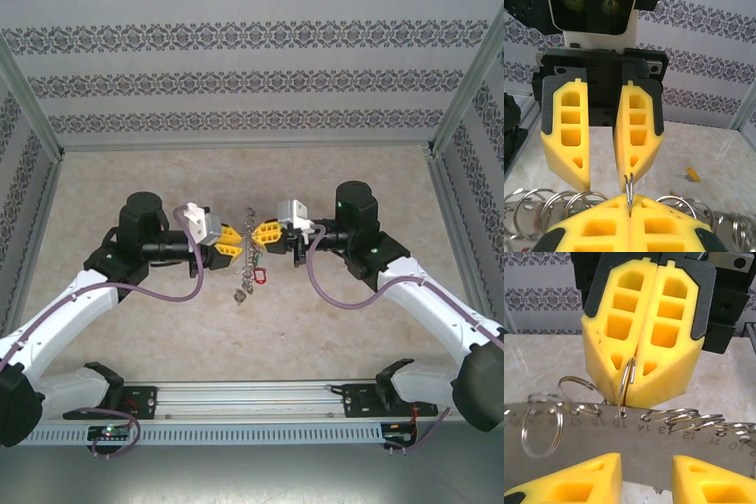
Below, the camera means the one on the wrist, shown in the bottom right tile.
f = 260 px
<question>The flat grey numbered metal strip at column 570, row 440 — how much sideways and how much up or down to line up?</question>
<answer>Left: 0.031 m, then up: 0.002 m.</answer>
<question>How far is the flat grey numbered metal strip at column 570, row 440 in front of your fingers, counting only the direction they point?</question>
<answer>About 0.012 m.</answer>
